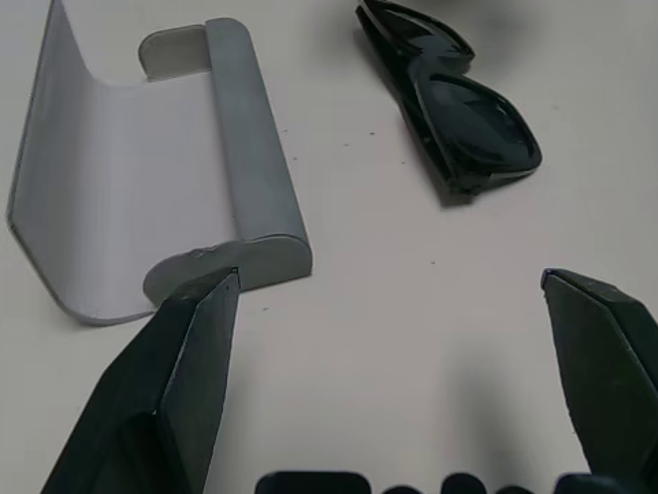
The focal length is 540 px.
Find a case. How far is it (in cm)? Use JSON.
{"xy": [148, 171], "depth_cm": 23.4}
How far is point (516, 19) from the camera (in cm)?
29.6
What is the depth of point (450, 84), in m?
0.235
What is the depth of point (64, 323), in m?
0.187
